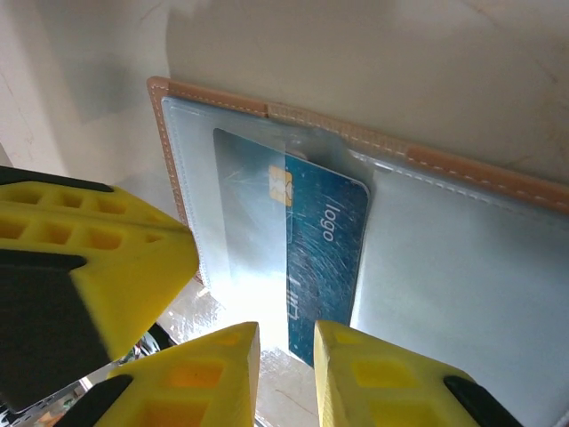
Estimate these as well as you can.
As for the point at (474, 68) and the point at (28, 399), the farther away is the point at (28, 399).
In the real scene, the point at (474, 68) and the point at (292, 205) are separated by 6.0 centimetres, point to point.
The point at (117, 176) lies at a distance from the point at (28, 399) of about 14.3 centimetres.
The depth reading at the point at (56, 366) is 9.8 centimetres.
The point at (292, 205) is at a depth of 10.8 centimetres.
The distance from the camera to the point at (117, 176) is 21.7 centimetres.
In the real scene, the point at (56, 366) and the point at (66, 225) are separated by 4.0 centimetres, point to point.
